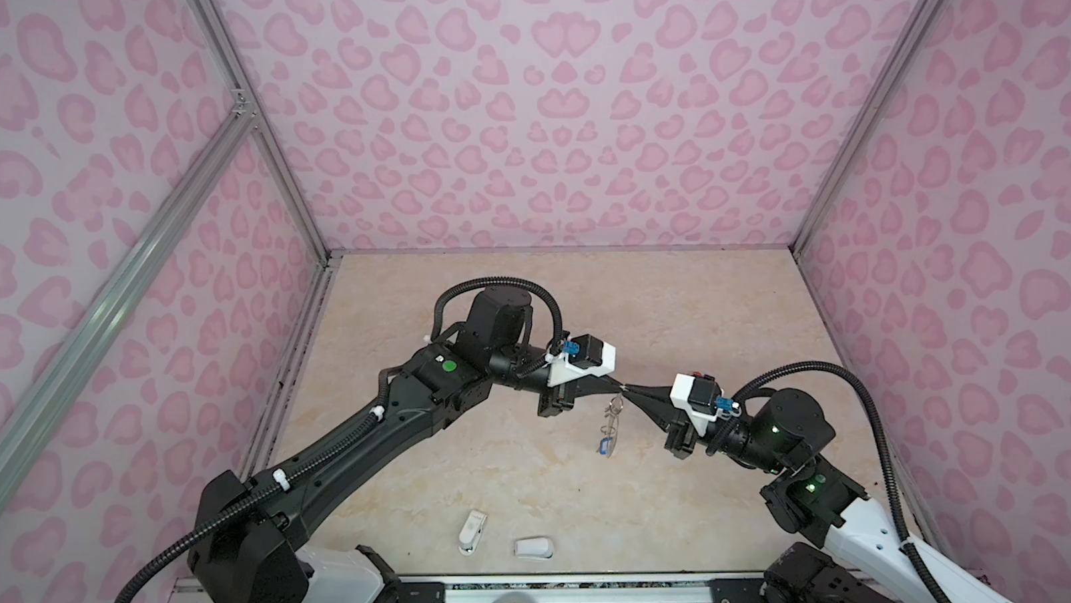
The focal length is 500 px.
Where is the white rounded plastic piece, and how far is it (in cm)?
(532, 547), 78.6 cm
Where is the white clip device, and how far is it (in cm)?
(470, 534), 78.4 cm
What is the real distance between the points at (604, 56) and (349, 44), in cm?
45.7
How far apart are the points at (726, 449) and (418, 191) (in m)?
0.834
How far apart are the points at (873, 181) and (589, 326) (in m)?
0.641
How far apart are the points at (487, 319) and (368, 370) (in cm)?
56.1
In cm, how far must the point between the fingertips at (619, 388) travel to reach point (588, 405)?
5.1
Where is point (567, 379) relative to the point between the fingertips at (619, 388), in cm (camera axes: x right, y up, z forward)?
-7.3, 2.4, -7.2
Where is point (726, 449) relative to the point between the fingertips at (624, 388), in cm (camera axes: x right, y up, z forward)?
11.5, -6.4, -5.3
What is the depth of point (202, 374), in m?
0.848
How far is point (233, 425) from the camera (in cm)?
93.1
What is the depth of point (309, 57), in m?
0.898
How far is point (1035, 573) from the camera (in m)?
0.699
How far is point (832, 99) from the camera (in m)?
0.966
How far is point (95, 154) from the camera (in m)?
0.645
